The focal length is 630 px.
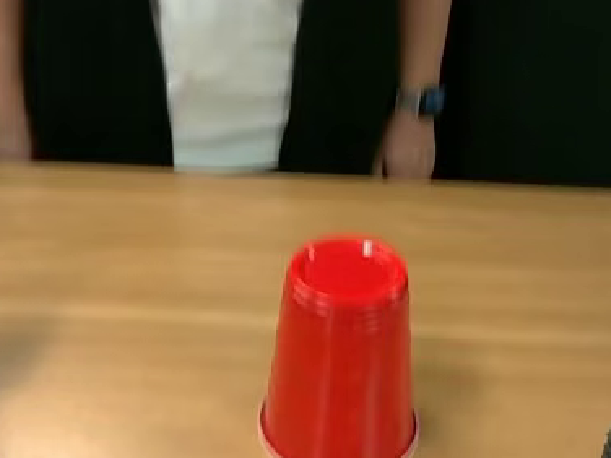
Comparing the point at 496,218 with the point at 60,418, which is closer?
the point at 60,418

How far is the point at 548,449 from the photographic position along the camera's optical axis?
14.51 inches

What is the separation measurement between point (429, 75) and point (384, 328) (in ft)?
1.58

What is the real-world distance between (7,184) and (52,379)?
308 millimetres

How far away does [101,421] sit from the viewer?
1.248 ft

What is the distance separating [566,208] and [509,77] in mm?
309

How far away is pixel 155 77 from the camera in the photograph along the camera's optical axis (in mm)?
675

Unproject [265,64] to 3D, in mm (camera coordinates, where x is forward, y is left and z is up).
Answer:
(666, 42, 175)

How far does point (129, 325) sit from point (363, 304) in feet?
0.73

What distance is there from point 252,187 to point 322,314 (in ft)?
1.15

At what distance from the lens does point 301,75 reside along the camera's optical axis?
2.220 feet

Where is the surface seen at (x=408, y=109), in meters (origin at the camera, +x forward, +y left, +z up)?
(0.727, -0.118, 0.137)

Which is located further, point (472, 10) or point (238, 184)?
point (472, 10)

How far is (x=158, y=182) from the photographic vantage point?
0.65 m

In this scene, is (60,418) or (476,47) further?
(476,47)

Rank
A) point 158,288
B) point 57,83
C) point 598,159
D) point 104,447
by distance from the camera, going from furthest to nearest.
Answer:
1. point 598,159
2. point 57,83
3. point 158,288
4. point 104,447

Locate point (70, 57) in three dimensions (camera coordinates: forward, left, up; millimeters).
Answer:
(676, 254, 186)

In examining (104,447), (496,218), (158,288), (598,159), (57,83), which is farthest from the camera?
(598,159)

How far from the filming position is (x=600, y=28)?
32.58 inches

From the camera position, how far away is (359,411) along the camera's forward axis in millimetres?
327

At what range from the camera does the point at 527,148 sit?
92.0 cm

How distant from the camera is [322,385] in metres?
0.32

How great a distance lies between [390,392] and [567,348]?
0.581 feet
